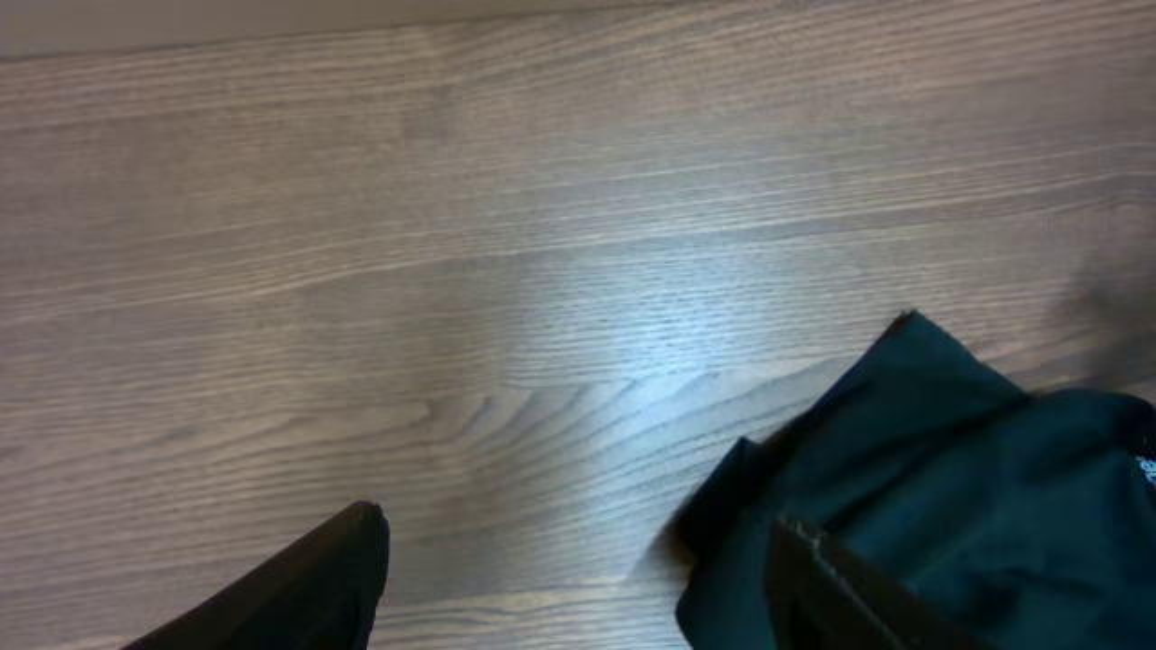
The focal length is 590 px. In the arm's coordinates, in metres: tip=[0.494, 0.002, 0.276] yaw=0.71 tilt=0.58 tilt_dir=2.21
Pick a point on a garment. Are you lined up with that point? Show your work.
Garment: at (972, 481)
Spot straight below the gripper: (556, 432)
Offset right in the picture ≈ 0.256 m
Offset up in the picture ≈ -0.027 m
Picture right, in the arm's axes = (cos(yaw), sin(yaw)) = (cos(0.71), sin(0.71)) = (0.758, 0.652)
Picture up, in the arm's axes = (-sin(yaw), cos(yaw)) = (-0.652, 0.758)
Move = offset right · picture right + offset up · picture up = 0.256 · (0.758, 0.652) + (-0.027) · (-0.652, 0.758) = (0.212, 0.146) m
Target = tip + move = (0.494, 0.002) + (0.212, 0.146) = (0.706, 0.148) m
Length of the move = √(0.212² + 0.146²) = 0.257 m
Lined up (within 0.02 m)? 0.257 ≥ 0.02, so no
